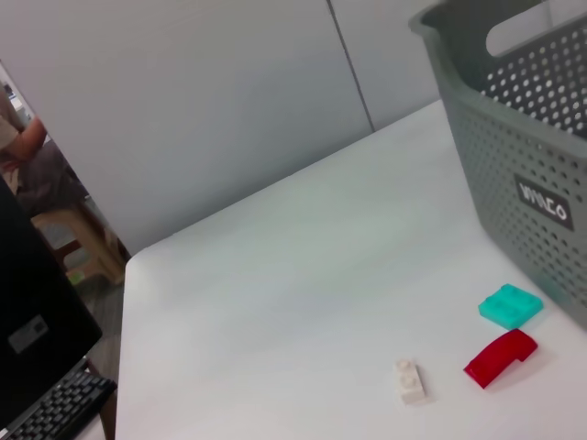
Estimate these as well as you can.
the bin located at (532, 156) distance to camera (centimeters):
31.3
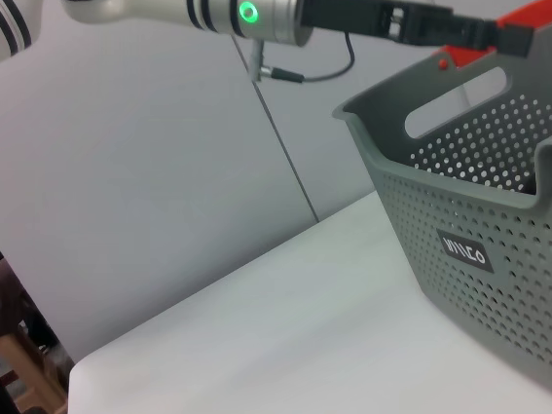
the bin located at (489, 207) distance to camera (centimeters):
32.0
